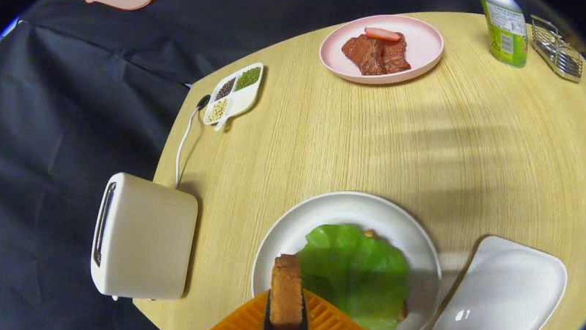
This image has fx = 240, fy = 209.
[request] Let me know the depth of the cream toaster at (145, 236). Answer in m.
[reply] 0.281 m.
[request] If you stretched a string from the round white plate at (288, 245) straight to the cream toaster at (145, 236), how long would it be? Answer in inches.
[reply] 8.3 in.
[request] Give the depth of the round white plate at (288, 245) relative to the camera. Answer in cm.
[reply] 24.9 cm.
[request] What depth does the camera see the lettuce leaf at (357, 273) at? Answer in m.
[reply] 0.172 m.
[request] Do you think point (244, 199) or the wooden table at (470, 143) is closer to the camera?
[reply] The wooden table at (470, 143).
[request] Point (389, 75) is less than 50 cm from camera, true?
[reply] Yes.
